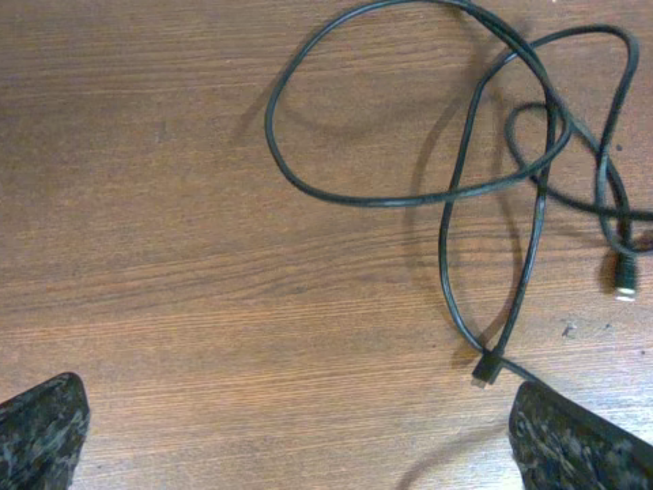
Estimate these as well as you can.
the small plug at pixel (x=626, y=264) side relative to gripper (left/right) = Right.
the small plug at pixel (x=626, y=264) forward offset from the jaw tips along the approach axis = 22.5 cm.
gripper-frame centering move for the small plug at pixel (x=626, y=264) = Right 24.4 cm / down 8.9 cm.
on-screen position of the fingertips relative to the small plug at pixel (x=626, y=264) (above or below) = Below.
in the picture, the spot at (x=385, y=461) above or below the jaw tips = Below.
